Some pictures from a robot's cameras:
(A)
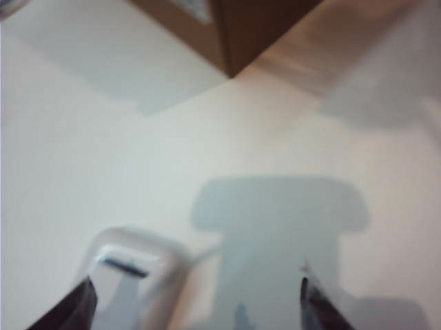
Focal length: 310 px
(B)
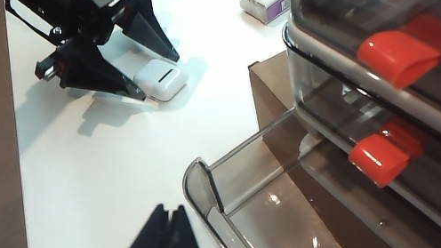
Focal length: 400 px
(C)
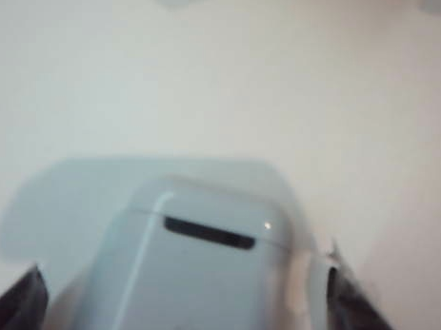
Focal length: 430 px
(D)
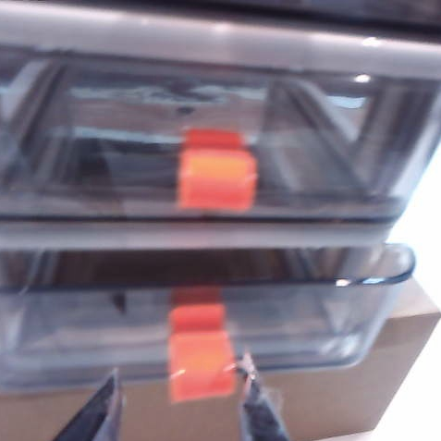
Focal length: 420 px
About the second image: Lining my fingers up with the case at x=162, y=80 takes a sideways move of 48 millimeters to the left.
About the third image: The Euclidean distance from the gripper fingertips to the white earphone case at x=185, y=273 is 9 millimeters.
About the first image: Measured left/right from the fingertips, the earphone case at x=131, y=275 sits 32 millimeters to the left.
